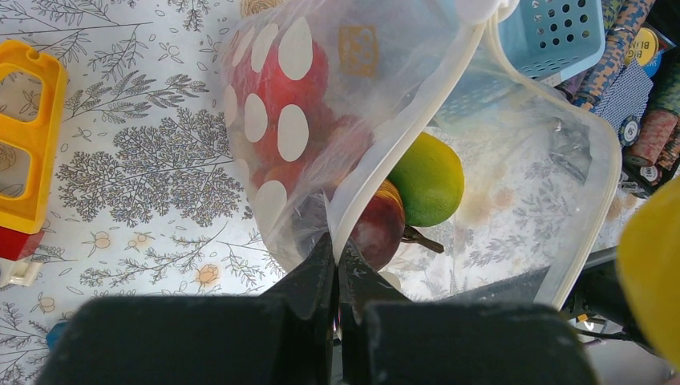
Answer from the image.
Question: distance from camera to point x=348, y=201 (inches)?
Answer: 4.3

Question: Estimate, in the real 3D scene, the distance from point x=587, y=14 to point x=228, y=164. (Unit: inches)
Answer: 15.1

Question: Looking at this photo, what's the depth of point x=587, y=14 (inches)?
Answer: 13.5

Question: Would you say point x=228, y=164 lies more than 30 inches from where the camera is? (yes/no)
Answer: no

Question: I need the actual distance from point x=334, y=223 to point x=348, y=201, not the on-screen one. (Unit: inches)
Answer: 0.4

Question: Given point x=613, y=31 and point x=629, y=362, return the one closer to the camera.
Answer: point x=613, y=31

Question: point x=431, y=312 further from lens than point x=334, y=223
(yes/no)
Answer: no

